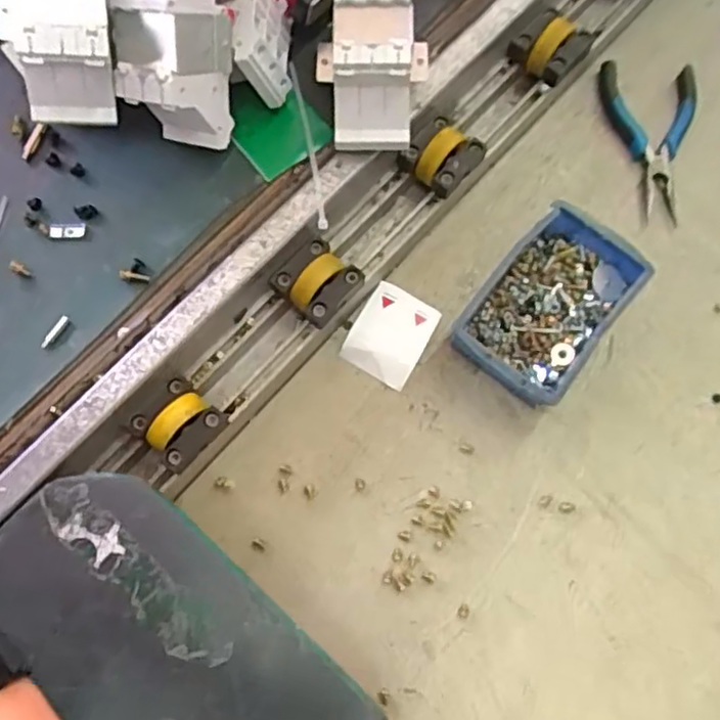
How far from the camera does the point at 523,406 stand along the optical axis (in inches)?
21.15

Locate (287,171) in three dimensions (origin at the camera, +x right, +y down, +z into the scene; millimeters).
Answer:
(-54, -142, 507)

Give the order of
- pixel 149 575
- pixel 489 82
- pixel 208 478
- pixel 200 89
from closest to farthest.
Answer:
pixel 149 575 → pixel 200 89 → pixel 208 478 → pixel 489 82

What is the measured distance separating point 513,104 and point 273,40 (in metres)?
0.231

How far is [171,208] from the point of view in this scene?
49.7 centimetres

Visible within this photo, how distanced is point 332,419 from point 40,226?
0.258 meters

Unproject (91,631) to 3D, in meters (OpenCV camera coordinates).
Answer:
(-0.159, 0.161, 0.400)

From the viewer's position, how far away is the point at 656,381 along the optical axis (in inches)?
21.42

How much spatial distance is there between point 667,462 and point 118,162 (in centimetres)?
47.9

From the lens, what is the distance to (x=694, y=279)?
0.567 metres

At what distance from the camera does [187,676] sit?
396 mm

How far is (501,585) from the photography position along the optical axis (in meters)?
0.496

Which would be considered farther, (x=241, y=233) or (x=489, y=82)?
(x=489, y=82)

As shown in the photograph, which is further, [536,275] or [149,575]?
[536,275]

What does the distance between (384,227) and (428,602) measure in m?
0.298

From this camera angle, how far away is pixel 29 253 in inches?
19.08

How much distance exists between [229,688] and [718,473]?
0.389 m

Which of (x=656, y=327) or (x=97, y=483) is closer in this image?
(x=97, y=483)

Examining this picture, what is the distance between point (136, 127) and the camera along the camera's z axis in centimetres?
51.0

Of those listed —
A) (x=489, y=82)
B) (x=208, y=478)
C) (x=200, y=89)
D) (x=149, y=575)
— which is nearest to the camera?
(x=149, y=575)

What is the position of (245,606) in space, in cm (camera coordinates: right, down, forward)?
(-6.9, 15.0, 41.0)

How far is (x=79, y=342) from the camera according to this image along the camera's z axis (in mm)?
467

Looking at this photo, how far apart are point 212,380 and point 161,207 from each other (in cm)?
13.4
